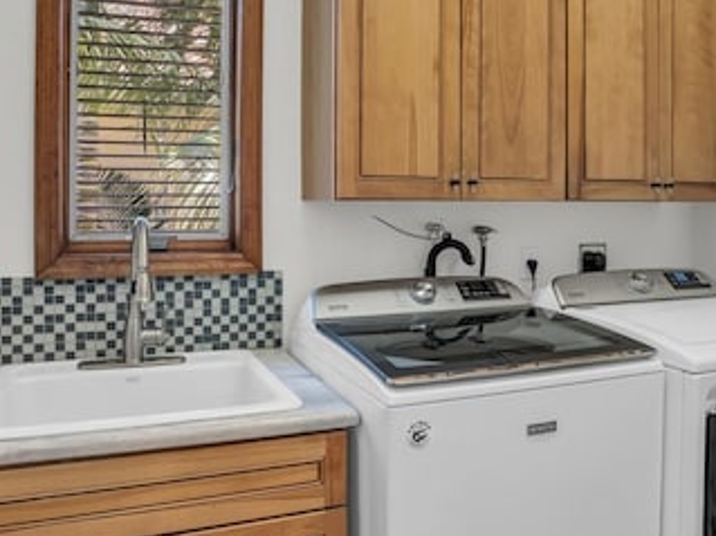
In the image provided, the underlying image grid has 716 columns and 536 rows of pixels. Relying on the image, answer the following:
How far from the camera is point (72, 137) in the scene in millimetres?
2118

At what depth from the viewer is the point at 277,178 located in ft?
7.30

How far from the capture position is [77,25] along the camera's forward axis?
2.08 m

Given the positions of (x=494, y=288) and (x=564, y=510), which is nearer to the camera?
(x=564, y=510)

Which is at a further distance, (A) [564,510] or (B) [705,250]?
(B) [705,250]

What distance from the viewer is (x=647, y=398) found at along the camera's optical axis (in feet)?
5.94

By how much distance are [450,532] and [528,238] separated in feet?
3.93

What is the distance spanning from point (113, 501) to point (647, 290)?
1.74 m

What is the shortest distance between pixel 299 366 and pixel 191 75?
0.93 metres

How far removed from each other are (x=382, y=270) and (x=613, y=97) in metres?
0.91

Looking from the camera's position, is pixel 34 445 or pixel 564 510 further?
pixel 564 510

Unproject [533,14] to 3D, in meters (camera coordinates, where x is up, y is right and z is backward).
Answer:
(0.75, 0.52, -2.10)

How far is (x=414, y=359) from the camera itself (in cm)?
171

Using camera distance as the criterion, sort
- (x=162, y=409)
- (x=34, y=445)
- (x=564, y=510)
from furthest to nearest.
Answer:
(x=162, y=409) → (x=564, y=510) → (x=34, y=445)

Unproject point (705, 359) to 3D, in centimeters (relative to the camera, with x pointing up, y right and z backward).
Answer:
(-22, 85, -177)

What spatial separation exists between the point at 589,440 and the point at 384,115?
0.97 m

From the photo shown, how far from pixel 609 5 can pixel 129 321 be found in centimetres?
170

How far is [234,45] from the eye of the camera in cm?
221

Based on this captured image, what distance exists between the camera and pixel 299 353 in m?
2.17

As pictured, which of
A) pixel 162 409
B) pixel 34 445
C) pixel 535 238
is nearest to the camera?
pixel 34 445

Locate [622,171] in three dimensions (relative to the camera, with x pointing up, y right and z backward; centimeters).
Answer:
(31, 85, -228)

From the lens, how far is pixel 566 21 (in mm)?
2139

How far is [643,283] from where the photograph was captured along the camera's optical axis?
243cm
